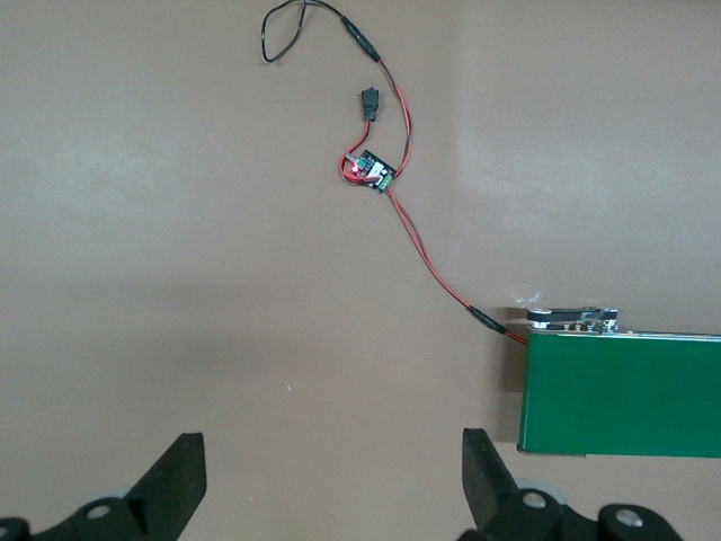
left or right the small circuit board at 379,174 = right
